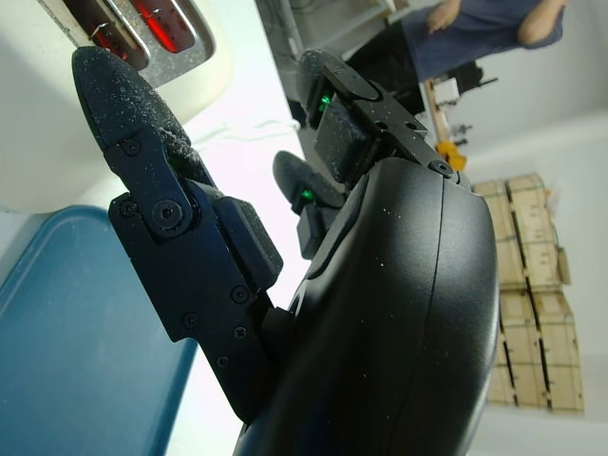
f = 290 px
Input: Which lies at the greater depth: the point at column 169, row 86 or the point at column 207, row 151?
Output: the point at column 207, row 151
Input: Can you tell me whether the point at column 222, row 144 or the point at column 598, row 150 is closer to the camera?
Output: the point at column 222, row 144
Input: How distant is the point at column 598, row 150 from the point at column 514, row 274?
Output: 1.30 m
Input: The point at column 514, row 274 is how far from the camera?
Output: 2.62 m
